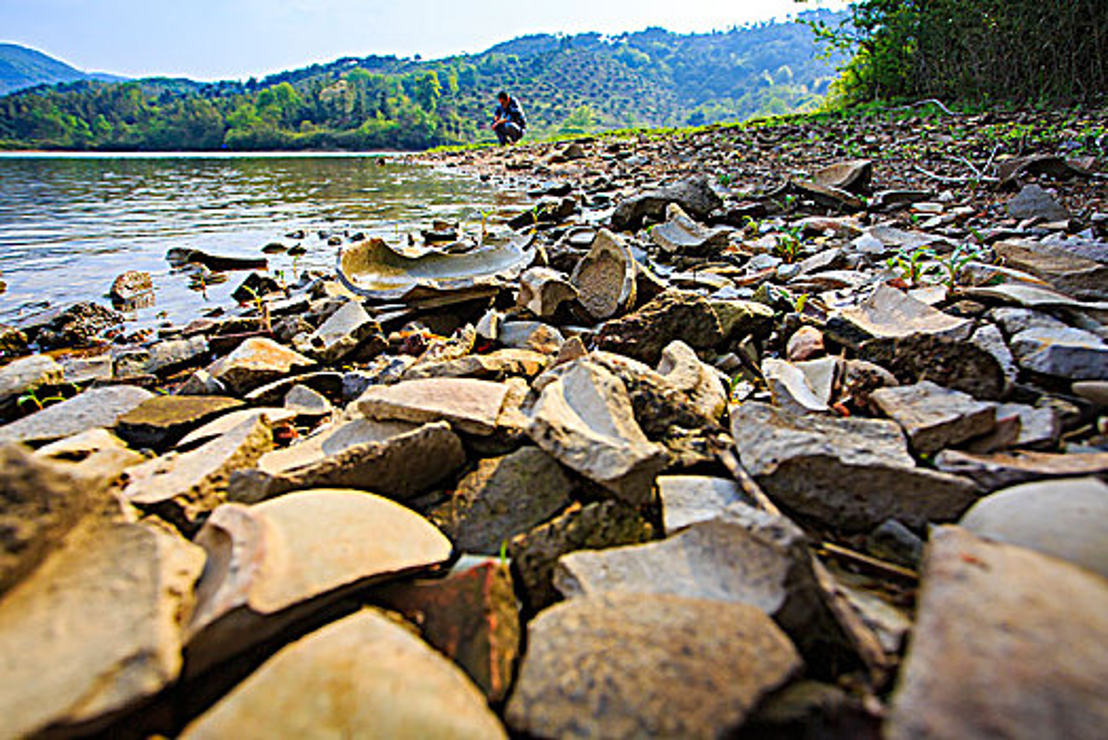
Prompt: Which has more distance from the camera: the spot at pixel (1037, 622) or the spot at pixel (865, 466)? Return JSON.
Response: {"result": "spot at pixel (865, 466)"}

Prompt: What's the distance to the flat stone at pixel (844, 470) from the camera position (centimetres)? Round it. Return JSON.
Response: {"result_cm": 41}

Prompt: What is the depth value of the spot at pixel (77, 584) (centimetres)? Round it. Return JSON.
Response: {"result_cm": 33}

